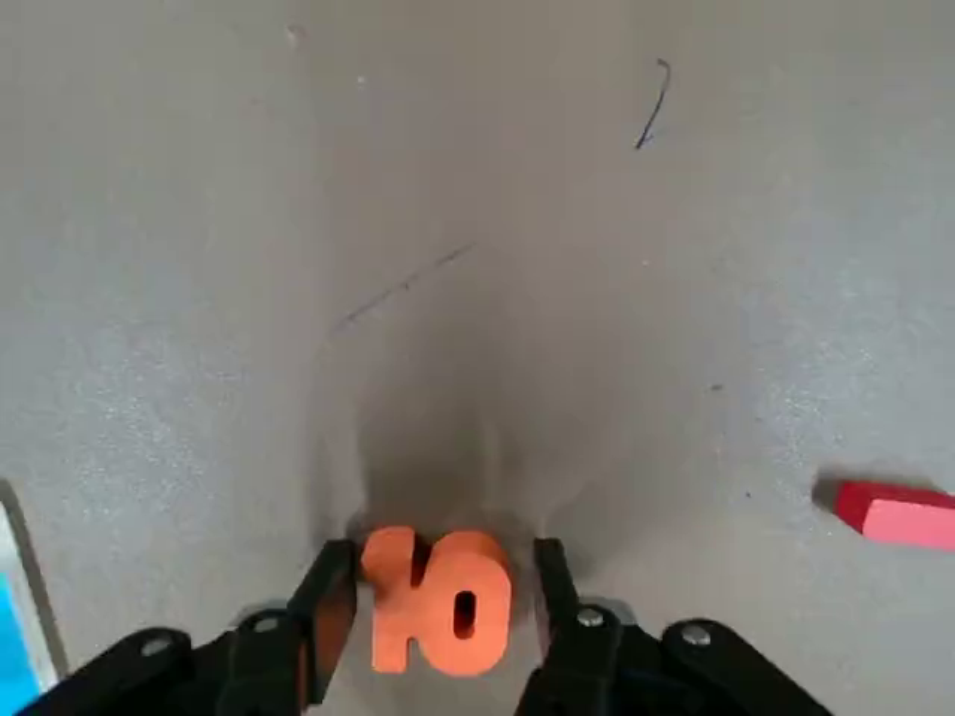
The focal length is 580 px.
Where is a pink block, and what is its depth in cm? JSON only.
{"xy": [890, 513], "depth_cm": 14.7}
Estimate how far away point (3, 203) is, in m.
0.140
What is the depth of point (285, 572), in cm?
16.1
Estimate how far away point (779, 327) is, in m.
0.148
